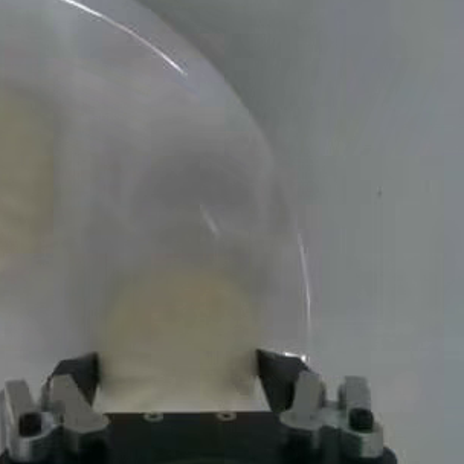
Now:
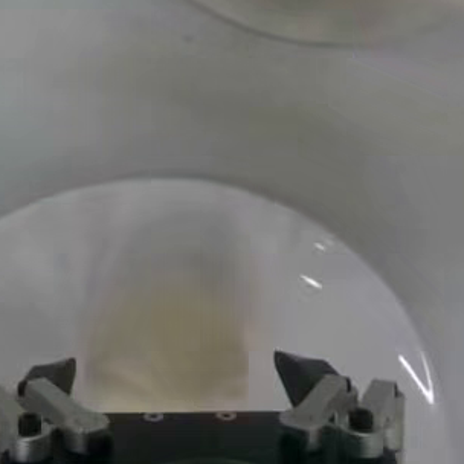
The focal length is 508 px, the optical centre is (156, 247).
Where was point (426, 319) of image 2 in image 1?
[292, 148]
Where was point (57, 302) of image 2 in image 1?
out of view
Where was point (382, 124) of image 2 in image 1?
out of view
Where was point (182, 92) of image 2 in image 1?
out of view
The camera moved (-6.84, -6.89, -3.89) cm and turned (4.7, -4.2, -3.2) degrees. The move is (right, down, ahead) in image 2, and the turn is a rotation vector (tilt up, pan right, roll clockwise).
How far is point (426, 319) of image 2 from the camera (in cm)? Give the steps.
In image 1: (292, 148)
Lens distortion: small
Without the rotation = (292, 148) rotated by (-4.7, 4.2, 3.2) degrees = (335, 198)
Disparity in y = 198 - 319 = -121 px
Pixels from centre = 198 - 247 = -49 px
Depth = (focal length * move down - pixels from centre * move ahead) / disparity = (508 * (-6.89) - (-49) * (-3.89)) / (-121) = (-3500.12 - 190.61) / (-121) = -3690.73 / (-121) = 30.5 cm
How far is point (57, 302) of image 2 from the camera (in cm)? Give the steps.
In image 1: out of view, so can't triangulate
Estimated depth ≈ 23.4 cm
